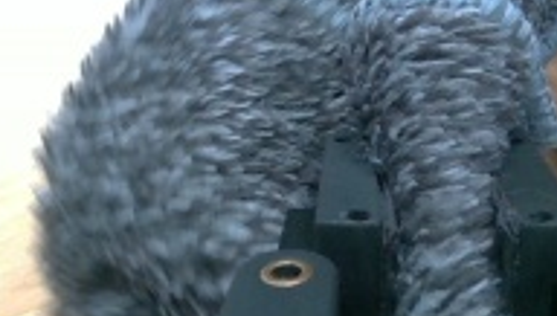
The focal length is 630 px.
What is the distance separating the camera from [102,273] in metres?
0.112

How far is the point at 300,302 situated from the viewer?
7.1 cm

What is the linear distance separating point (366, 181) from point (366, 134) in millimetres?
11

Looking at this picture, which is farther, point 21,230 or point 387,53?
point 21,230

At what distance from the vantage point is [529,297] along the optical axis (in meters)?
0.079

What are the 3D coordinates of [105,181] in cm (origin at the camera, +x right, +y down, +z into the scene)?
(-2.9, 0.4, 11.4)

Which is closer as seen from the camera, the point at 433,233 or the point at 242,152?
the point at 433,233

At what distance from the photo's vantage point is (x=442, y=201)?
0.089 metres

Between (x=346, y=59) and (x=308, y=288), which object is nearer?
(x=308, y=288)

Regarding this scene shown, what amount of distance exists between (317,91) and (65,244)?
0.052m

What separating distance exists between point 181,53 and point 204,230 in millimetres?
36

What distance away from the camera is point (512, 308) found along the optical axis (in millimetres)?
80

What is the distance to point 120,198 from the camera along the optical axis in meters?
0.111

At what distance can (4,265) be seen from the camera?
0.816 ft

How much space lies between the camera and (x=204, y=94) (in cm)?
11.7

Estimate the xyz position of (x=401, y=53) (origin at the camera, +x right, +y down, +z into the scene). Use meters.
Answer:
(0.019, -0.016, 0.098)

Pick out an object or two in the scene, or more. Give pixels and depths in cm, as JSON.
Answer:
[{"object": "grey cloth", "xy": [433, 100], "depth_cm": 9.4}]
